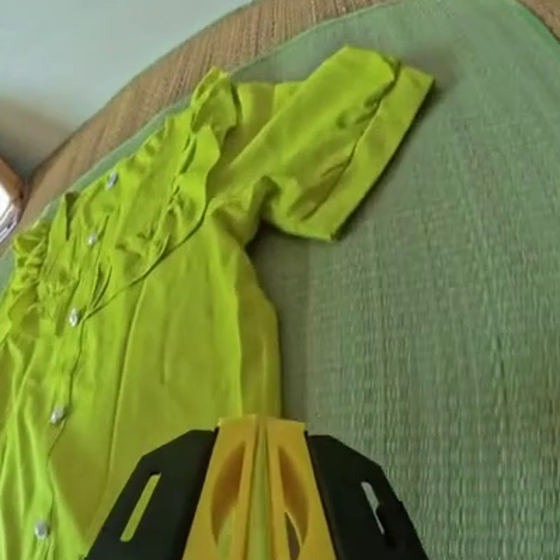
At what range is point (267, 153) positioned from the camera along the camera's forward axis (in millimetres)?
372

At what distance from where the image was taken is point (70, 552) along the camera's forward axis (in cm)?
25.5

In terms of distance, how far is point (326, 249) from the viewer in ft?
0.943

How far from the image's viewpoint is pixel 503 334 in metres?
0.190

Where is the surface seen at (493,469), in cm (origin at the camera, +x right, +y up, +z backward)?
(10.4, -8.1, -15.6)

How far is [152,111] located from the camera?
26.69 inches

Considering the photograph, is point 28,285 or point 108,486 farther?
point 28,285

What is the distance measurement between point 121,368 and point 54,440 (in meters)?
0.119

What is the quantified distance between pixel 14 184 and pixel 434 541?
1.150 meters

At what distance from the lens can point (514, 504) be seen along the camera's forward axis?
0.465 feet

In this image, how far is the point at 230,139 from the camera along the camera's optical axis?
428 millimetres

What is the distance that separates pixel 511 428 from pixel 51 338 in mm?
519

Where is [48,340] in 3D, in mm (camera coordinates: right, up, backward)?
(-311, -61, -477)

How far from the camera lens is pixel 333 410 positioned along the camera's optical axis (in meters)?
0.217

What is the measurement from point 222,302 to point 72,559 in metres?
0.261

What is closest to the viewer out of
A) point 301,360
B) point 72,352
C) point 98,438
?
point 301,360

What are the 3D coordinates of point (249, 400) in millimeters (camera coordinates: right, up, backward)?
(-19, -75, -239)

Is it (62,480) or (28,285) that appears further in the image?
(28,285)

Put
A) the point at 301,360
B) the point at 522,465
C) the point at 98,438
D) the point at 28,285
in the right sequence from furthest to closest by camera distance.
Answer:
the point at 28,285, the point at 98,438, the point at 301,360, the point at 522,465

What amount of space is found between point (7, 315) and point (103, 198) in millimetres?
253

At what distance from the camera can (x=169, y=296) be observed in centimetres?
36.1

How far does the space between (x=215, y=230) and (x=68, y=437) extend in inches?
9.79

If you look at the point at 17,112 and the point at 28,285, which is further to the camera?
the point at 17,112
